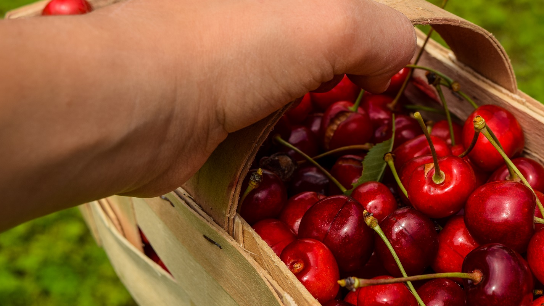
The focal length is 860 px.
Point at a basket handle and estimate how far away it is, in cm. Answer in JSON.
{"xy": [434, 15], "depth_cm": 27.6}
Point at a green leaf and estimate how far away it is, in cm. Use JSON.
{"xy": [374, 161], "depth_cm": 30.5}
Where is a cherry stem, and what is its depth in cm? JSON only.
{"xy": [395, 280], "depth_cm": 24.4}
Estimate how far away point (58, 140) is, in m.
0.210
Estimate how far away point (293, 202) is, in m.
0.299
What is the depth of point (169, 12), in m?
0.232
